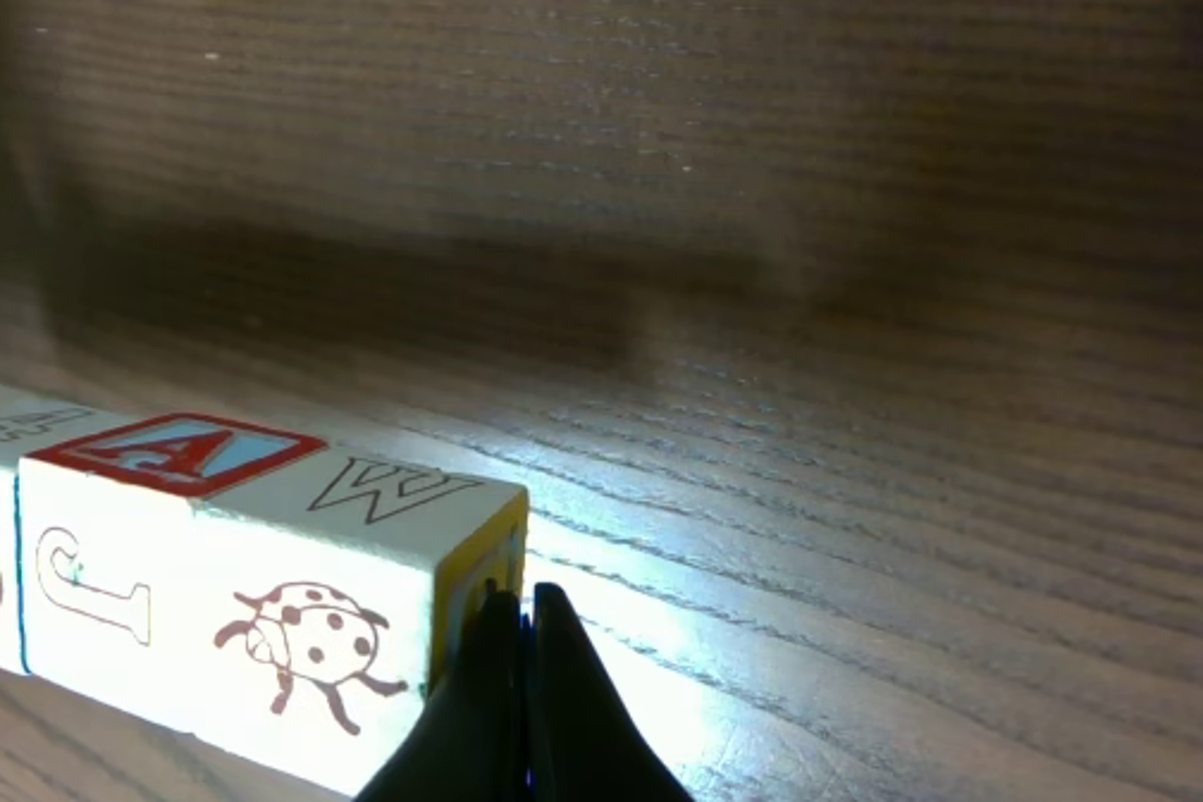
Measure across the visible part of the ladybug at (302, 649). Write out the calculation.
Actual span: about 2.0 cm
Opposite edges: (243, 620), (393, 695)
Apparent span = sqrt((393 - 243)^2 + (695 - 620)^2) = 168 px
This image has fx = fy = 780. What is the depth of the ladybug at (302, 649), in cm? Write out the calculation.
Distance from the camera = focal length * actual span / apparent span = 780 * 2.0 / 168 = 9.3 cm
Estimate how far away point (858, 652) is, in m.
0.14
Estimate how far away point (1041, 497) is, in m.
0.13
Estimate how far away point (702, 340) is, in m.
0.14
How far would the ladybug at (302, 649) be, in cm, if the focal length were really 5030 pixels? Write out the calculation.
Distance from the camera = focal length * actual span / apparent span = 5030 * 2.0 / 168 = 59.9 cm
